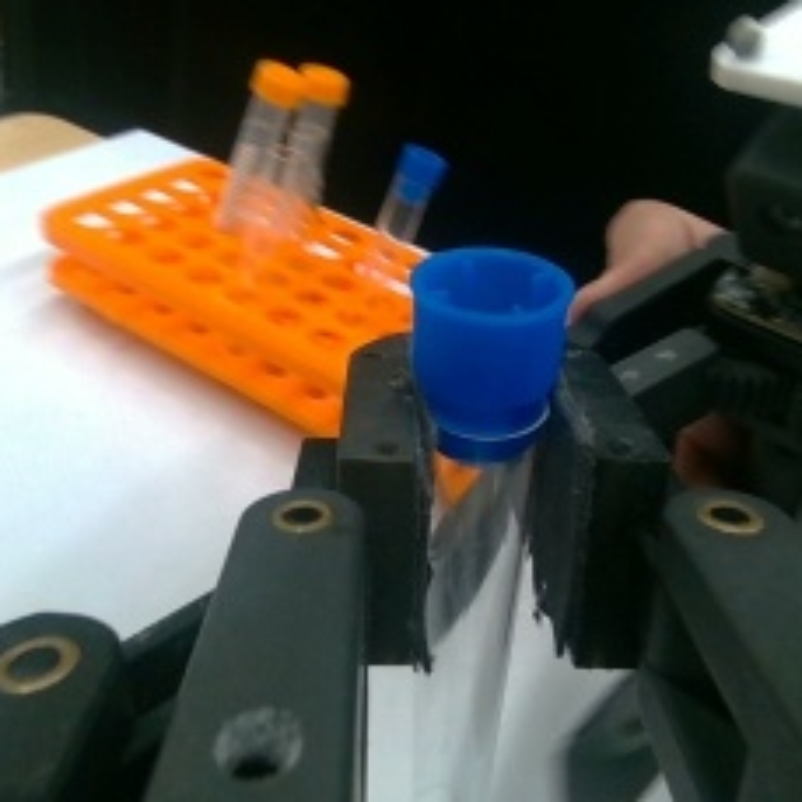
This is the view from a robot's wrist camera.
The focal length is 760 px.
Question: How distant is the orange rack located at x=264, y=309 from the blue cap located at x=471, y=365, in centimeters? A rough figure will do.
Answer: 26

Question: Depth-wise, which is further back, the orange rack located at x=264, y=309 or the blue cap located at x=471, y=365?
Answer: orange rack

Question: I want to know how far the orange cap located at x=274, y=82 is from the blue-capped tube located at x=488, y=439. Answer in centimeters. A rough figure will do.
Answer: 29

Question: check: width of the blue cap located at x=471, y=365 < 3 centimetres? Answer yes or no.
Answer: Yes

